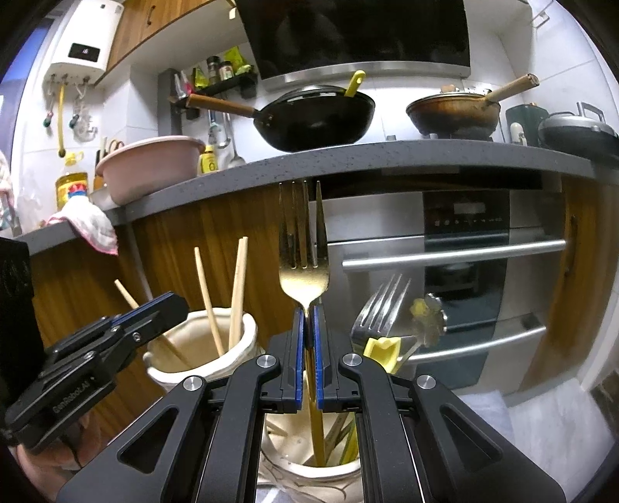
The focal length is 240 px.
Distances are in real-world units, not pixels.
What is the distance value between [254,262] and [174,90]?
1.058 meters

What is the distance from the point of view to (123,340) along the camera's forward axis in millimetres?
88

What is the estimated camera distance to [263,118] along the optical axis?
527mm

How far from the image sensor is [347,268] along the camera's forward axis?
14.88 inches

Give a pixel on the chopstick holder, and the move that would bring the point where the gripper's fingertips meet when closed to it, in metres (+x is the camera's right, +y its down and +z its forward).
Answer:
(205, 348), offset (-0.082, 0.036, 0.033)

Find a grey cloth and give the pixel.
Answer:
(485, 414)

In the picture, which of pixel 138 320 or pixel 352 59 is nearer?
pixel 138 320

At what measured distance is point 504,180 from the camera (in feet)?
1.129

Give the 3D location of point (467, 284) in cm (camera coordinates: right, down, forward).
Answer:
(30.6, 5.7, 39.0)

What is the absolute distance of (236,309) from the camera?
155 millimetres

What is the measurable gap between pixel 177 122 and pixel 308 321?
49.36 inches

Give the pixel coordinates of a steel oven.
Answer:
[464,248]

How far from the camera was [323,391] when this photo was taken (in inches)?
2.70

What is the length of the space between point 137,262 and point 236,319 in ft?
1.822

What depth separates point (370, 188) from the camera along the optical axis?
406 mm

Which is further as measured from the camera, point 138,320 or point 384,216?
point 384,216

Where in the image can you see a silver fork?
(381,310)

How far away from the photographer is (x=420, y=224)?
0.380 m

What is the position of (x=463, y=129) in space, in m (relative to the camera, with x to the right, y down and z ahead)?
(0.425, -0.350, 0.494)

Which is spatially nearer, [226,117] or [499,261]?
[499,261]

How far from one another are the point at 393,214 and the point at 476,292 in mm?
240

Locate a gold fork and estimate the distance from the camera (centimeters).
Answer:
[304,248], 14.5 centimeters
